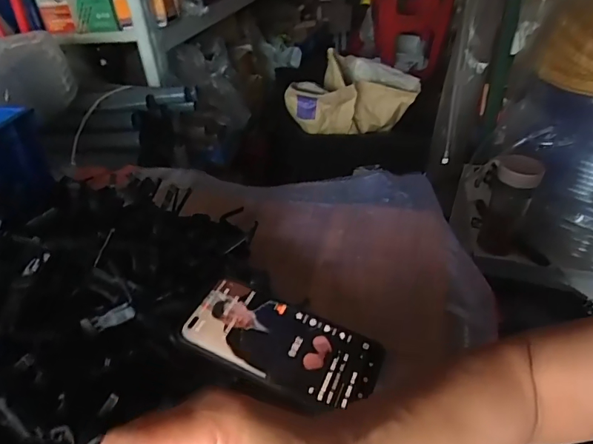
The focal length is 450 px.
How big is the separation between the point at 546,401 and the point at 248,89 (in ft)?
4.07

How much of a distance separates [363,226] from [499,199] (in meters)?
0.40

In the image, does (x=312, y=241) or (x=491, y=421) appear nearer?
(x=491, y=421)

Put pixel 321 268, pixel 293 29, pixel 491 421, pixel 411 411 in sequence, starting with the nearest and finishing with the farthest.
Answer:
pixel 411 411 → pixel 491 421 → pixel 321 268 → pixel 293 29

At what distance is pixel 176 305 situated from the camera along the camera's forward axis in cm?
37.8

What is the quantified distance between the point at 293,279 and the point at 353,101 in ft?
2.56

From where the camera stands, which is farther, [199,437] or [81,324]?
[81,324]

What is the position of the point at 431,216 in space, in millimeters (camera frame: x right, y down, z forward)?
(173, -7, 584)

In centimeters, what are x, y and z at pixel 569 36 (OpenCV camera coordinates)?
(42.4, -28.8, 70.4)

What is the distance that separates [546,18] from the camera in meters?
0.86

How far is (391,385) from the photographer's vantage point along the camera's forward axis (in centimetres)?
36.5

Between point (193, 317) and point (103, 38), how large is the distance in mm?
887

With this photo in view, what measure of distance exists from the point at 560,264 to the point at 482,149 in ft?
1.06

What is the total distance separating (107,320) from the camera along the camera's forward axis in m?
0.36

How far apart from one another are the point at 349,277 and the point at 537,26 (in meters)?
0.72

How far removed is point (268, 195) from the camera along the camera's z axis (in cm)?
64.1

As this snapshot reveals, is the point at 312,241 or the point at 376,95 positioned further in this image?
the point at 376,95

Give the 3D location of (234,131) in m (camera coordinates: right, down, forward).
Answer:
(-0.181, -0.266, 1.327)

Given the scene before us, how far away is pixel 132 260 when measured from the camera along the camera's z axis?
39.0cm

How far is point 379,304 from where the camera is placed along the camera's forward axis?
0.45m

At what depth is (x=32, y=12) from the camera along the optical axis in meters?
1.06

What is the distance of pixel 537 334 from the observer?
1.126 ft

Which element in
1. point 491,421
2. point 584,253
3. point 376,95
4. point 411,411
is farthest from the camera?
point 376,95
